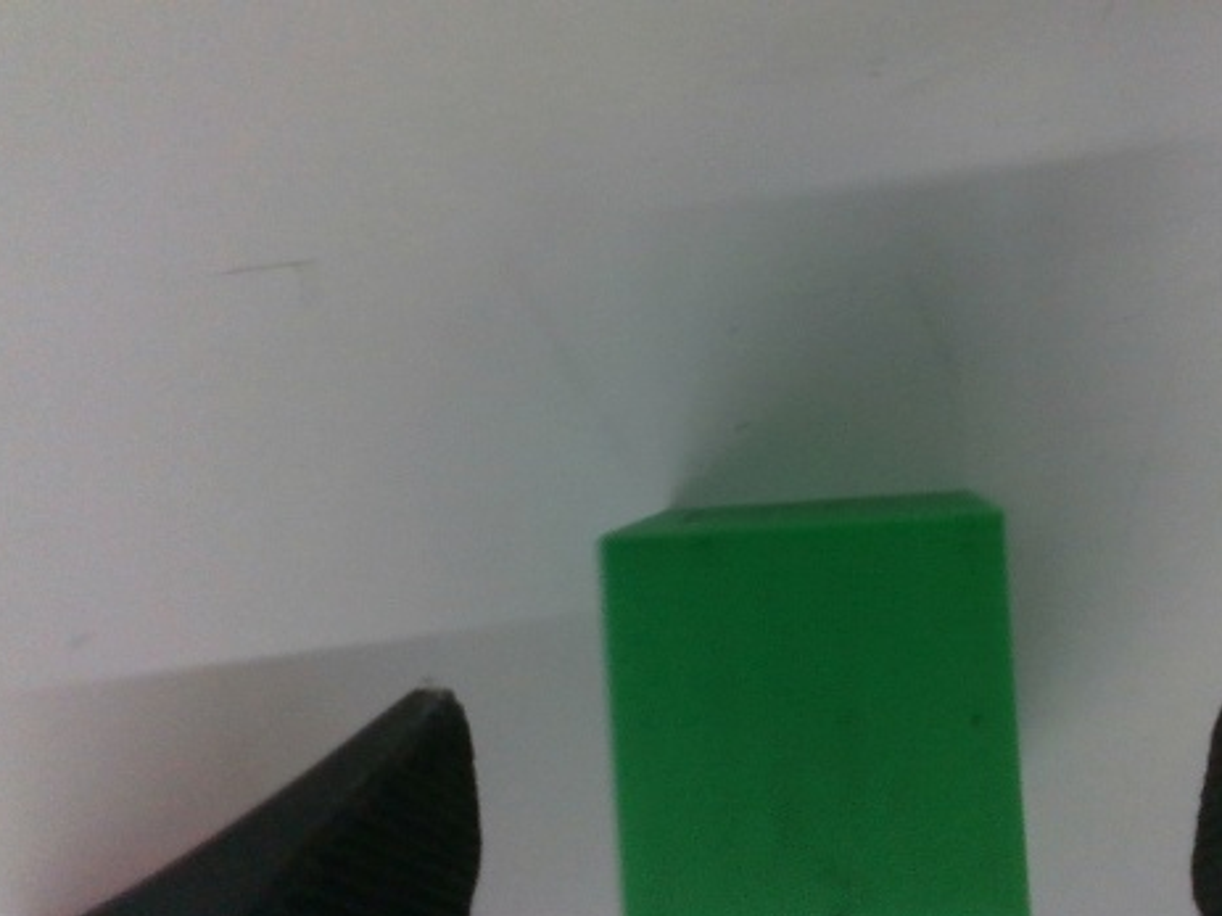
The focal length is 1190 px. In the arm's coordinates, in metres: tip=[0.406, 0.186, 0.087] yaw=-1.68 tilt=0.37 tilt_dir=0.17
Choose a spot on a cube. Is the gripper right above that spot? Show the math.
Cube: at (811, 711)
Going straight down, the gripper lands at: (845, 737)
Error right in the image: about -0.004 m
Error up in the image: about 0.004 m
Image right, in the arm's axes = (cos(yaw), sin(yaw)) = (cos(-1.68), sin(-1.68)) = (-0.109, -0.994)
Image up, in the arm's axes = (-sin(yaw), cos(yaw)) = (0.994, -0.109)
Move = error right * image right + error up * image up = -0.004 * (-0.109, -0.994) + 0.004 * (0.994, -0.109) = (0.004, 0.004) m
Goal = tip + move = (0.406, 0.186) + (0.004, 0.004) = (0.410, 0.190) m
Length of the move = sqrt(0.004^2 + 0.004^2) = 0.006 m
Lined up (within 0.02 m)? 0.006 < 0.02, so yes
